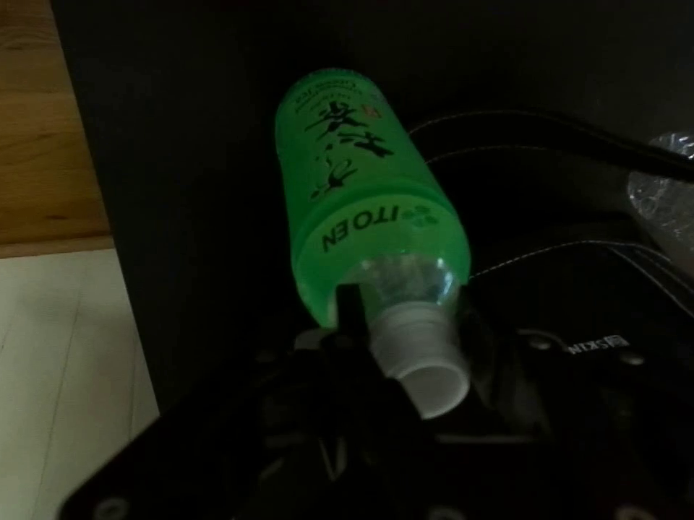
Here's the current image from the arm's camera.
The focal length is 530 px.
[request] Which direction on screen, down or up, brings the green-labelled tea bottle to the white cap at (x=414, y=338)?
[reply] Down.
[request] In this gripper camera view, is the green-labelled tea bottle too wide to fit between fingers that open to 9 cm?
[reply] No.
